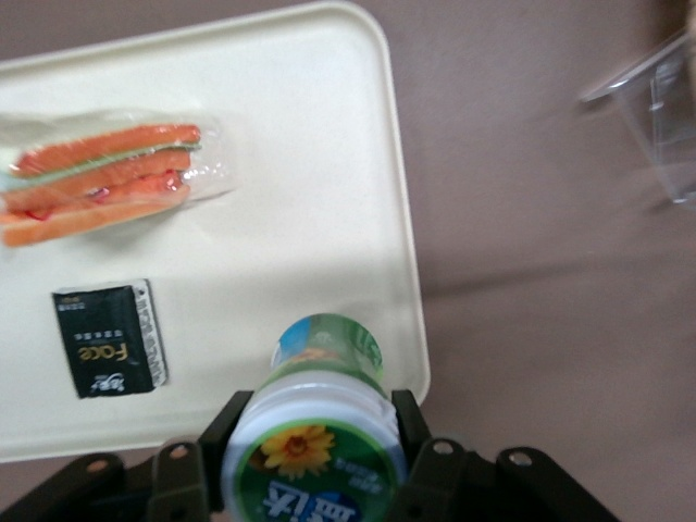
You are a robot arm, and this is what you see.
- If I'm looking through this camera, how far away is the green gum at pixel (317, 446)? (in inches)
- It's roughly 4.4 inches from the lens.
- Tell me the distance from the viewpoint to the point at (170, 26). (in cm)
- Around 26.0 centimetres.
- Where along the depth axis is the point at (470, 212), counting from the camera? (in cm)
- Somewhere near 26.8 centimetres.
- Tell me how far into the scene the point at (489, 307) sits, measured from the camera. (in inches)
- Close to 10.9 inches.
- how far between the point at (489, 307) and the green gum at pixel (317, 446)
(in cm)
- I'd say 19.4 centimetres.
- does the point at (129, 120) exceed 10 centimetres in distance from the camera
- Yes.
